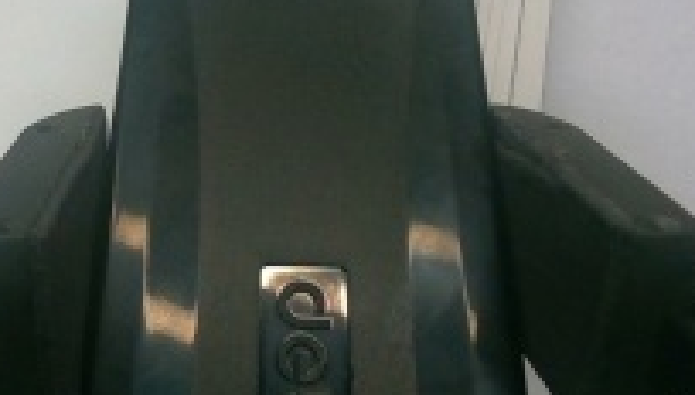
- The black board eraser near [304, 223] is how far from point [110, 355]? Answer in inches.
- 1.0 inches
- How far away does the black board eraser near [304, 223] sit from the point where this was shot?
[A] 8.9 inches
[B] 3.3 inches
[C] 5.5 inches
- B
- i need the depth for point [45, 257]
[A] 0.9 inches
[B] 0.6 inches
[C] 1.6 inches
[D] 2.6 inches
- D
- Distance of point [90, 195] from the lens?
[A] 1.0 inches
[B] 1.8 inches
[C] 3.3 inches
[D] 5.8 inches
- C
